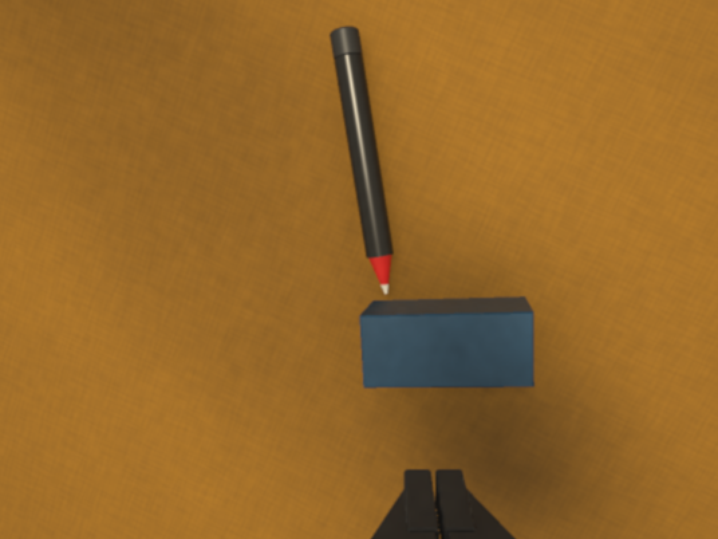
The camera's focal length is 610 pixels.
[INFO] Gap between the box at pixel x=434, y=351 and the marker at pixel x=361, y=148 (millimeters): 5 millimeters
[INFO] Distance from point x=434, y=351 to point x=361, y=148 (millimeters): 113 millimeters
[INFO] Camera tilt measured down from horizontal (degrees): 78 deg
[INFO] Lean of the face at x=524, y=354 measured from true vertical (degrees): 90 deg
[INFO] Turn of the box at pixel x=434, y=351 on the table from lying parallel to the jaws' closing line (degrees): 2 deg
